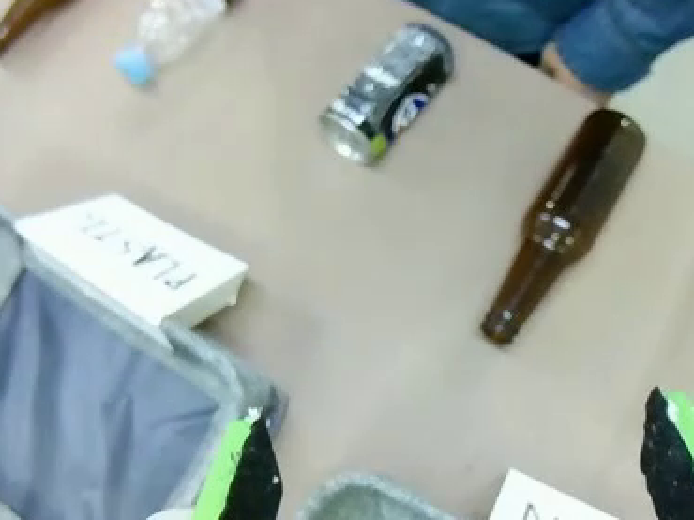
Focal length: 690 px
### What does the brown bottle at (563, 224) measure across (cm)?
5.1

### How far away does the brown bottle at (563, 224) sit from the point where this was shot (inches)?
18.3

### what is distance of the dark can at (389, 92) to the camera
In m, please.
0.496

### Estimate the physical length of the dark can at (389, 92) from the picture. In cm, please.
12.3

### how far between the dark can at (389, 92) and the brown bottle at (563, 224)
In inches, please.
6.3

